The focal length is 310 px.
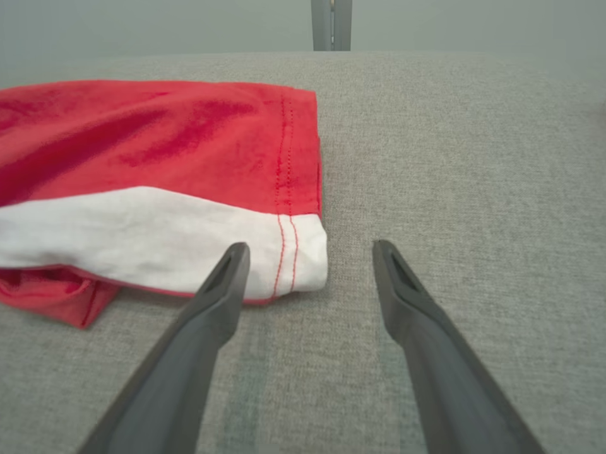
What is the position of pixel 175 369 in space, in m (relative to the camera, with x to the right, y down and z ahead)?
(-0.026, 0.029, 0.063)

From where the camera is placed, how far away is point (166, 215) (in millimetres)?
113

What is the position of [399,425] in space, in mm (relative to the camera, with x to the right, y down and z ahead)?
(31, 65, 100)

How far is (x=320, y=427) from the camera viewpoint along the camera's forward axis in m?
0.10

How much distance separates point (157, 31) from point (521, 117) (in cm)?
69.1

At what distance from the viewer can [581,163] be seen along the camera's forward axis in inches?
6.64

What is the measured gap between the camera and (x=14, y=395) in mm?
113

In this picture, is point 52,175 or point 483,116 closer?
point 52,175

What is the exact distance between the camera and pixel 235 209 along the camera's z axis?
122 millimetres

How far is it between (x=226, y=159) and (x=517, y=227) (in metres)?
0.14

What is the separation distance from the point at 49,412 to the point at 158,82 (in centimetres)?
14.9

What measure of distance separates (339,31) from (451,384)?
2.183 ft

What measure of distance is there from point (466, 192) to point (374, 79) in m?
0.14

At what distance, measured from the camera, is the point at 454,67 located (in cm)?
26.5

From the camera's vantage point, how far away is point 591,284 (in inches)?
4.85

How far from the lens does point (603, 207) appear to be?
0.484 ft

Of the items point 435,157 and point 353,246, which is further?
point 435,157

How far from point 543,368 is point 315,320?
81 mm

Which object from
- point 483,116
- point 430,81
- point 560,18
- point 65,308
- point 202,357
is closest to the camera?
point 202,357

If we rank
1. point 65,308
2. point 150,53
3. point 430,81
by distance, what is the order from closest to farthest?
1. point 65,308
2. point 430,81
3. point 150,53

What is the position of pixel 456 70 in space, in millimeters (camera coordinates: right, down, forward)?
(129, -131, 258)

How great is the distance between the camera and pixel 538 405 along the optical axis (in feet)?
0.33

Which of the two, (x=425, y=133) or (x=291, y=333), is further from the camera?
(x=425, y=133)
